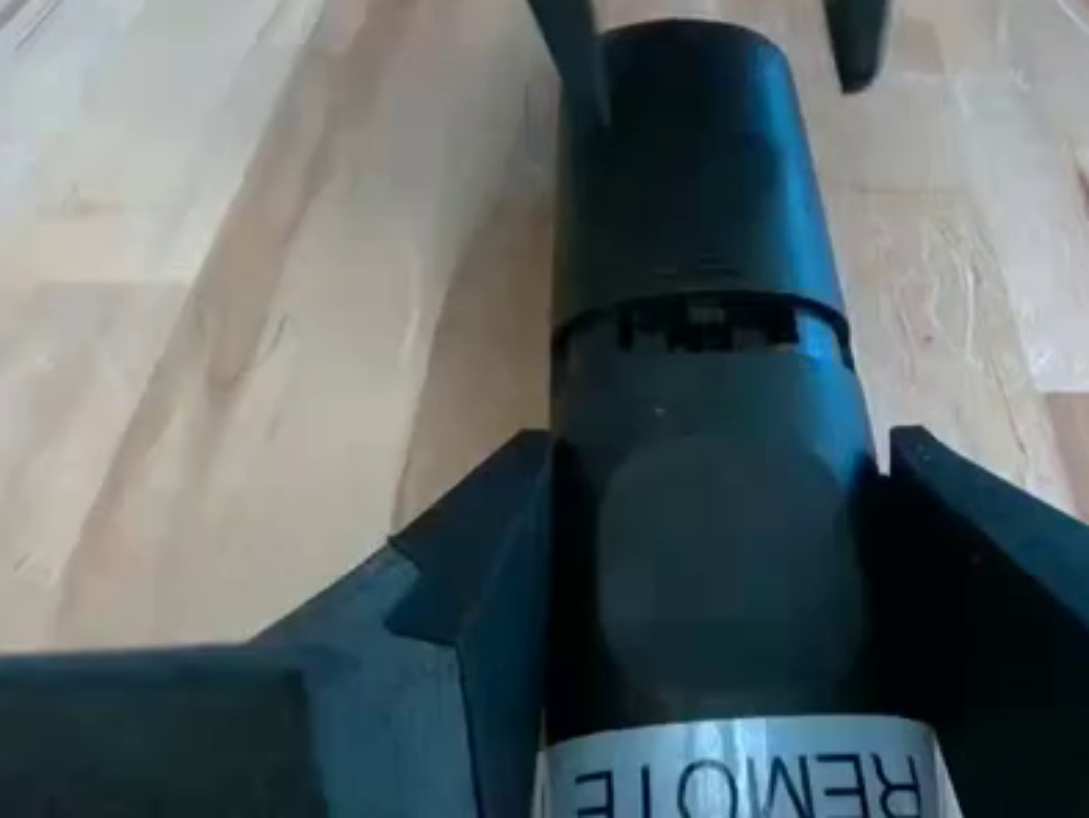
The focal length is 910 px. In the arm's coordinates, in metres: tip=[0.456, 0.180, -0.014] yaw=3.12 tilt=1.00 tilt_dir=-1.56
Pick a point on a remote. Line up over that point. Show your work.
Remote: at (697, 239)
Where the gripper would land: (741, 473)
Offset right in the image ≈ -0.004 m
Offset up in the image ≈ 0.027 m
Image right, in the arm's axes = (cos(yaw), sin(yaw)) = (cos(3.12), sin(3.12)) = (-1.000, 0.022)
Image up, in the arm's axes = (-sin(yaw), cos(yaw)) = (-0.022, -1.000)
Move = offset right × image right + offset up × image up = -0.004 × (-1.000, 0.022) + 0.027 × (-0.022, -1.000) = (0.003, -0.027) m
New position = tip + move = (0.456, 0.180) + (0.003, -0.027) = (0.459, 0.153) m
Distance to move = √(0.003² + (-0.027)²) = 0.027 m
Lined up already (within 0.02 m)? 0.027 ≥ 0.02, so no
